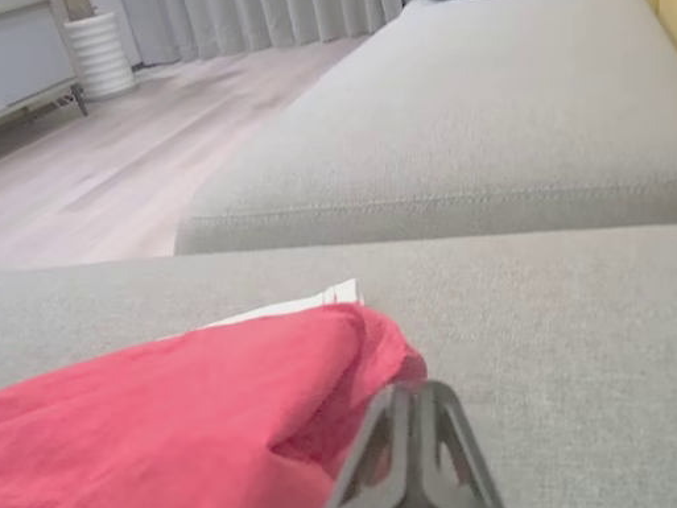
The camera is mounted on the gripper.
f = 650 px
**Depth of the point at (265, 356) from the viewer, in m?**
Roughly 0.214m.

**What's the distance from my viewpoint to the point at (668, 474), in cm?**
Roughly 19.2cm.

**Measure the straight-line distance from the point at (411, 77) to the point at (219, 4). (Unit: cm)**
Roughly 345.5cm.

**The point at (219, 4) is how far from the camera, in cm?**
Roughly 401.9cm.

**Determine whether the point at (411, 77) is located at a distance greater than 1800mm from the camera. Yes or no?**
No.

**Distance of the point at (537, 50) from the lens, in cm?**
Roughly 88.4cm.

